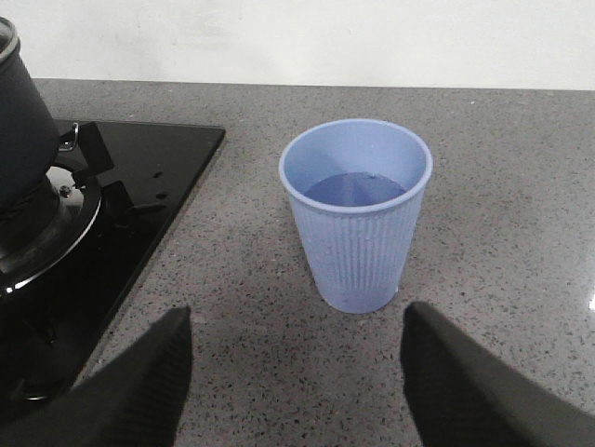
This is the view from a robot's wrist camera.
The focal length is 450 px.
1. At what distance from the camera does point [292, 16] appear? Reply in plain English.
Maybe 48.6 centimeters.
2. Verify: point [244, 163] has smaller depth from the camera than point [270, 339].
no
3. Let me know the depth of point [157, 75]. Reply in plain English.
57.7 centimeters.
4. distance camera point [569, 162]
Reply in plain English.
That's 39.0 centimeters.
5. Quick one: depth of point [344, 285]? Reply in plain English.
Roughly 27.1 centimeters.
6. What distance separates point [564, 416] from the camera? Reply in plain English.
About 6.7 centimeters from the camera.
